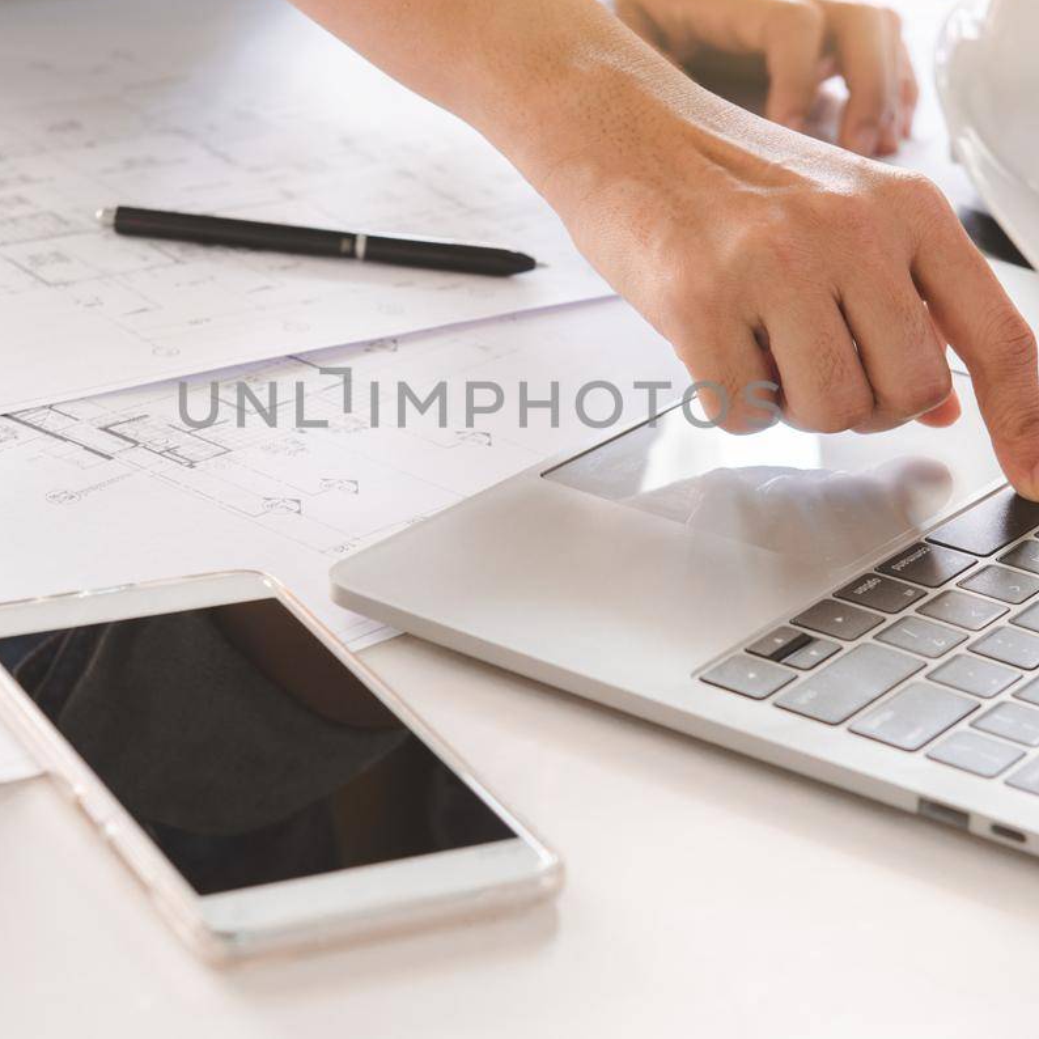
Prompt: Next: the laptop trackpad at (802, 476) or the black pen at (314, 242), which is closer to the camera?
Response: The laptop trackpad, it seems.

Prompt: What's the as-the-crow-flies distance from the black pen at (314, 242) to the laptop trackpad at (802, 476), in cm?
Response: ~21.3 cm

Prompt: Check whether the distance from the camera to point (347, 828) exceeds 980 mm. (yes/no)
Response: no

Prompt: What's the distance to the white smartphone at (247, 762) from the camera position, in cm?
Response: About 60.1 cm from the camera.

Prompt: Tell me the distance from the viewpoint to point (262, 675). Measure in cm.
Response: Its depth is about 63.1 cm.

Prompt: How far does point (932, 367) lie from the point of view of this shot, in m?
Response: The camera is 0.723 m from point (932, 367).

